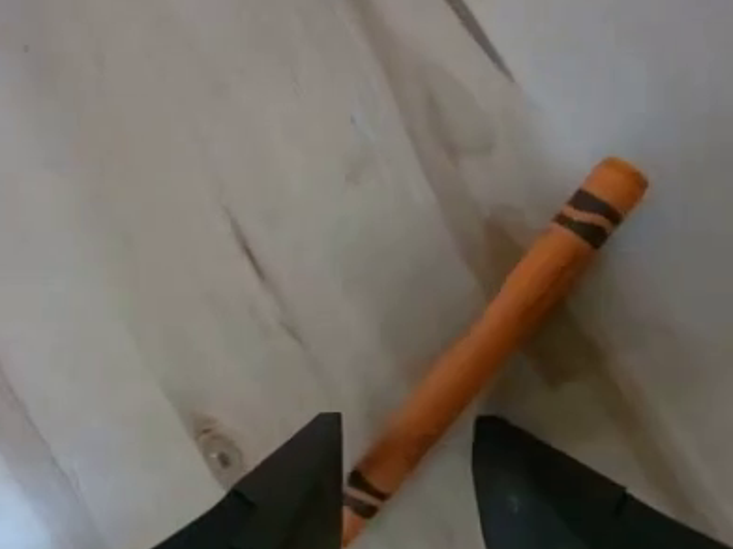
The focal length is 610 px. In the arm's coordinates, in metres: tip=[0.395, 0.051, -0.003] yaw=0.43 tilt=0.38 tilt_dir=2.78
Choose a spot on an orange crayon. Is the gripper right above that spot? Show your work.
Orange crayon: pixel (490, 343)
Going straight down, the gripper lands at: (412, 441)
Offset right in the picture ≈ 0.014 m
Offset up in the picture ≈ 0.018 m
Picture right, in the arm's axes = (cos(yaw), sin(yaw)) = (cos(0.43), sin(0.43)) = (0.909, 0.417)
Picture up, in the arm's axes = (-sin(yaw), cos(yaw)) = (-0.417, 0.909)
Move = offset right · picture right + offset up · picture up = 0.014 · (0.909, 0.417) + 0.018 · (-0.417, 0.909) = (0.005, 0.022) m
Goal = tip + move = (0.395, 0.051) + (0.005, 0.022) = (0.400, 0.073) m
Length of the move = √(0.005² + 0.022²) = 0.023 m
Lined up (within 0.02 m)? 0.023 ≥ 0.02, so no
